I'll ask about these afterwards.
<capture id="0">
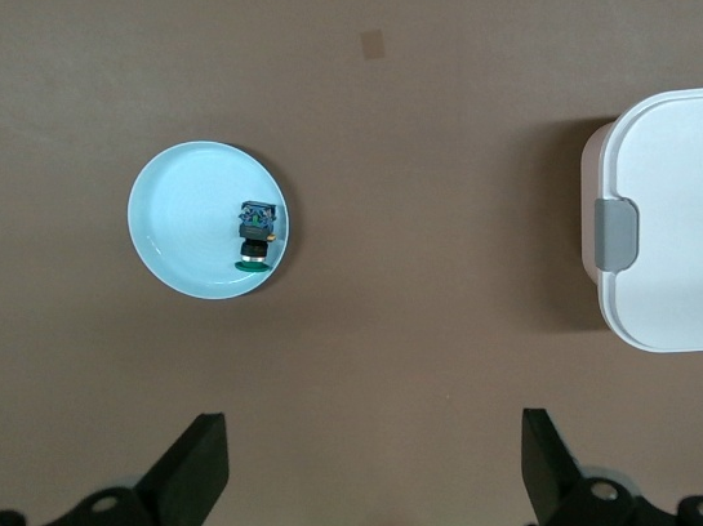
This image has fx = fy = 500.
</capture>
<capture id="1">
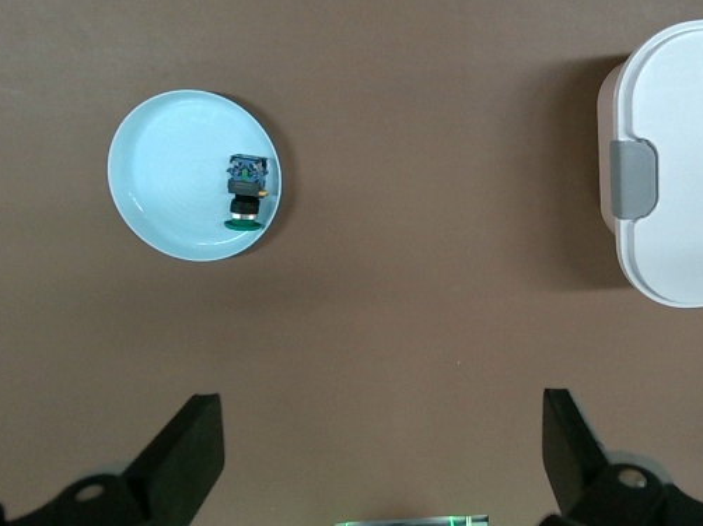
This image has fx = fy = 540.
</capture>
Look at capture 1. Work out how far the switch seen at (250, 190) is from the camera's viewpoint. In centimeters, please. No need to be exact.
56 cm.
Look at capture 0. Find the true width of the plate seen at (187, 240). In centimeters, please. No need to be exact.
19 cm.
